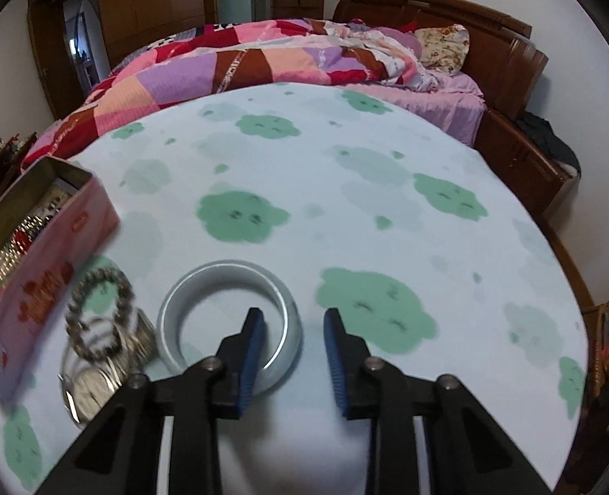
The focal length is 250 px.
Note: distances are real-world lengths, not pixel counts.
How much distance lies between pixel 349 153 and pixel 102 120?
743mm

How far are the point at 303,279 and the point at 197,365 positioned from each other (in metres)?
0.08

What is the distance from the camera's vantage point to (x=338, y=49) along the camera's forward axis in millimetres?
754

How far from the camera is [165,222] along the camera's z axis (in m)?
0.16

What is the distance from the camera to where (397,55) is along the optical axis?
777mm

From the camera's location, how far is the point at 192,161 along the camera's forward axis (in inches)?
7.92

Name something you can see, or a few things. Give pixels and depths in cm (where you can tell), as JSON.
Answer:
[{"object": "bed", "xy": [300, 53], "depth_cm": 69.2}, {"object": "desk", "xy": [341, 169], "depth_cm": 19.5}, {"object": "pale wide bangle", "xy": [230, 326]}]

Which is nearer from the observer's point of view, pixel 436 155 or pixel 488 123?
pixel 436 155

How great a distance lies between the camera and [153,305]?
125mm

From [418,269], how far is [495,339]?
0.07 metres

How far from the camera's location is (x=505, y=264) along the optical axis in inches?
5.64

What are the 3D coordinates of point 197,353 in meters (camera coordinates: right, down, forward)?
(-0.054, 0.053, 0.112)

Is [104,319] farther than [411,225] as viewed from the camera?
No

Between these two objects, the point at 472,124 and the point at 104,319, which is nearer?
the point at 104,319

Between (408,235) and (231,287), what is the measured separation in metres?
0.12

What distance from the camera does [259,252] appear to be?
149 millimetres

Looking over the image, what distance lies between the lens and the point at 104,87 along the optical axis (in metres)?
0.70

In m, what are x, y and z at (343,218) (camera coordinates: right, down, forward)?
(0.026, -0.019, 0.165)
